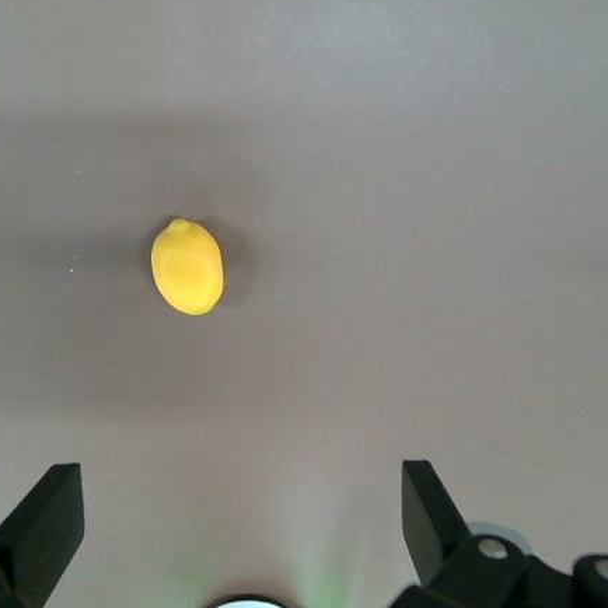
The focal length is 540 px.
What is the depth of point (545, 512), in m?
0.636
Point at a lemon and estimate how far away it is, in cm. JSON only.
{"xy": [185, 257], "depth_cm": 46.9}
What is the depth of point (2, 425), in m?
0.580
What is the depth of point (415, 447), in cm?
60.1
